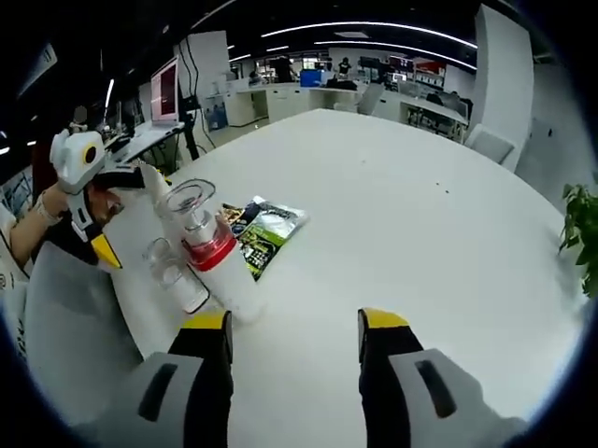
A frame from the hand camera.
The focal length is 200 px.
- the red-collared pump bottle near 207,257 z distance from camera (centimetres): 12.3
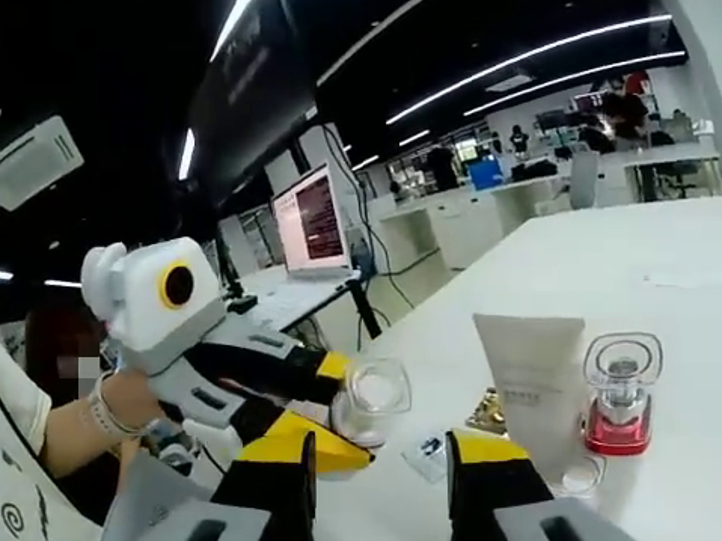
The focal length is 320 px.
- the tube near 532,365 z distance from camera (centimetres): 13.4
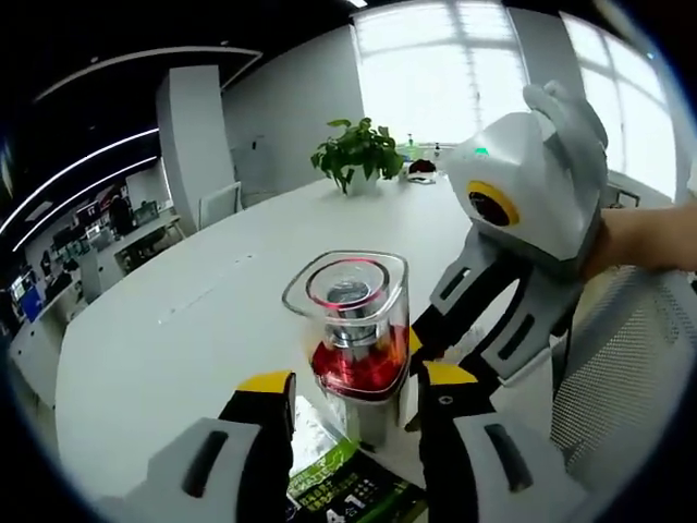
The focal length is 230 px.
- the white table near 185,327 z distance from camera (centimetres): 30.3
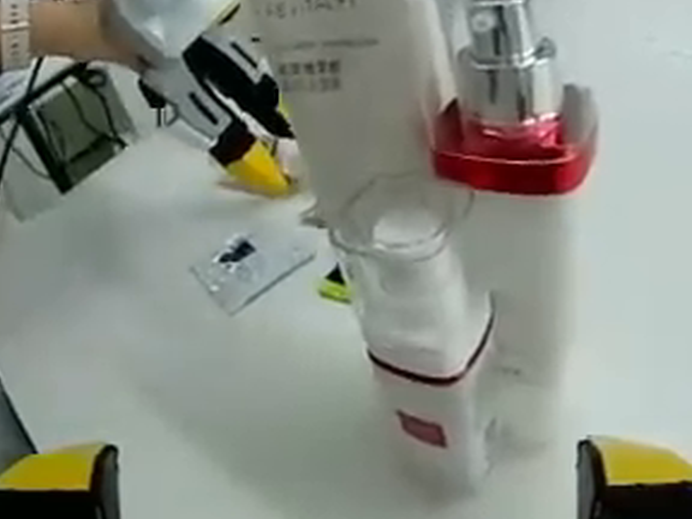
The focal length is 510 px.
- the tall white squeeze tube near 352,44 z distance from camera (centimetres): 11.9
